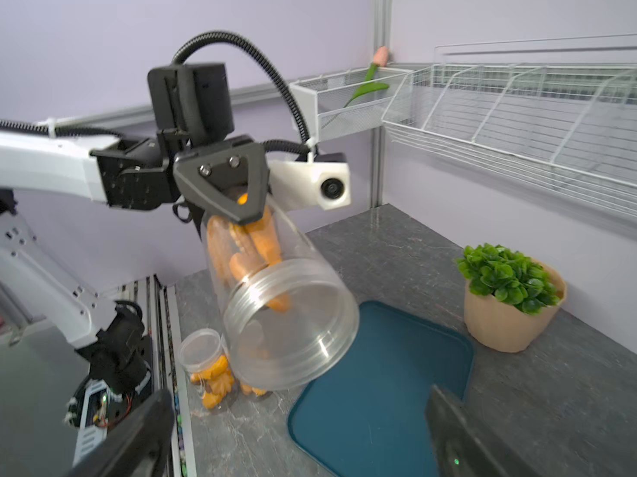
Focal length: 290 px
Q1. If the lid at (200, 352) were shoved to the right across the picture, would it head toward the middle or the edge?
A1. The middle

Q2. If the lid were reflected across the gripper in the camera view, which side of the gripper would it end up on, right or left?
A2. Right

